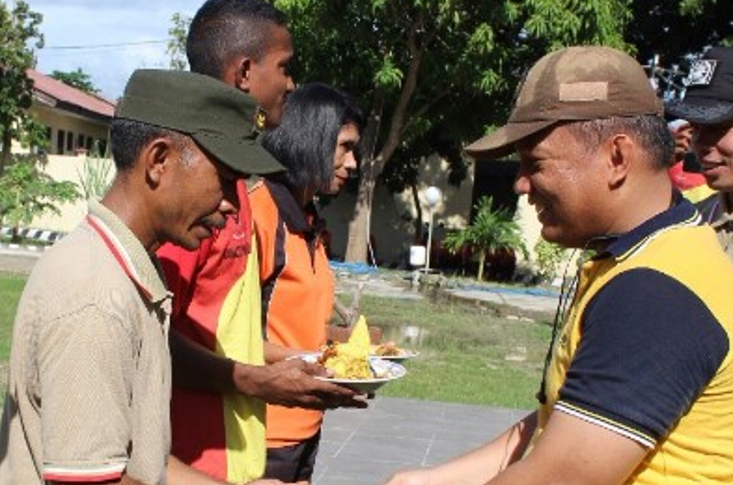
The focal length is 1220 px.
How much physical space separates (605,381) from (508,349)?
14269mm

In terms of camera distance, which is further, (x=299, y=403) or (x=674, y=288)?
(x=299, y=403)

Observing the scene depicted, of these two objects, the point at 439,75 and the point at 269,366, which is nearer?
the point at 269,366

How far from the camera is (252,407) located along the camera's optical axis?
3828 millimetres

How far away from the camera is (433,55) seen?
27.5m

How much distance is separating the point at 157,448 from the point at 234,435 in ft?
3.13

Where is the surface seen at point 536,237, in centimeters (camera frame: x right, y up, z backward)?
(463, 11, -3431)

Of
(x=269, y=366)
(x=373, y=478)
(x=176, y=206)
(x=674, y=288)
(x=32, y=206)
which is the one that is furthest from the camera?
(x=32, y=206)

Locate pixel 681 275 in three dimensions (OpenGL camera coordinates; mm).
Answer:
(612, -65, -2462)

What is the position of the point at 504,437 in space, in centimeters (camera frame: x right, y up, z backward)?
(38, -54, -342)

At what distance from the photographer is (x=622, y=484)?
2493mm

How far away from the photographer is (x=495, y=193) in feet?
121

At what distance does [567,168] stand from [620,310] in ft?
1.29

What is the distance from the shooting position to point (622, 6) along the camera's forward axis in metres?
27.1

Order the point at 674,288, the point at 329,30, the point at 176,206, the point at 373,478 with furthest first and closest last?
the point at 329,30 → the point at 373,478 → the point at 176,206 → the point at 674,288

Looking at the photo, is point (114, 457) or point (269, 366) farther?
point (269, 366)

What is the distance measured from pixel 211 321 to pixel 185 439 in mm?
400

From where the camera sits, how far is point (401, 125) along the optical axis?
1141 inches

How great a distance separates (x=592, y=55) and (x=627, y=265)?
48cm

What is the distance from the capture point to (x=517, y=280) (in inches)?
1344

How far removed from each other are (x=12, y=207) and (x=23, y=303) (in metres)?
31.6

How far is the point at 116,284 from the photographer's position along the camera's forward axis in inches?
107

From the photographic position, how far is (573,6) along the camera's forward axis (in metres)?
25.5
